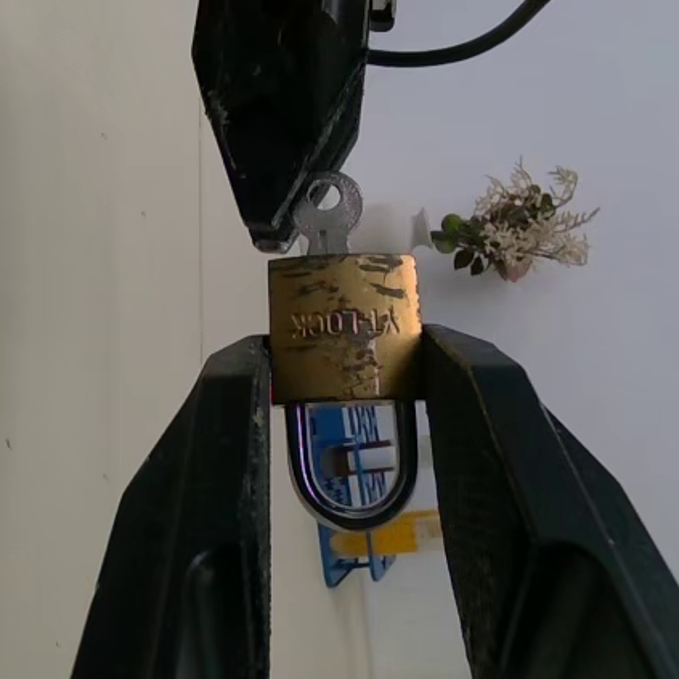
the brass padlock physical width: 24 mm.
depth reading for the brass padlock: 98 mm.
